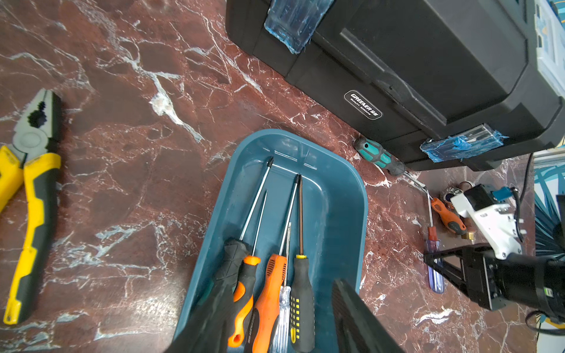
Trimming the picture from its left side, which would disappear sooner: the black-and-yellow screwdriver at pixel (301, 288) or the orange handle at pixel (452, 221)? Answer: the black-and-yellow screwdriver
Suppose this photo were printed on window glass so it reads correctly from indoors. Seen from outdoors, is the orange screwdriver at pixel (263, 322) to the right or left of the orange handle at pixel (452, 221)? Answer: right
If they were matching objects, which would take up fewer pixels in this wrist-camera shot, the black-and-yellow screwdriver at pixel (301, 288) or the orange handle at pixel (452, 221)? Answer: the orange handle
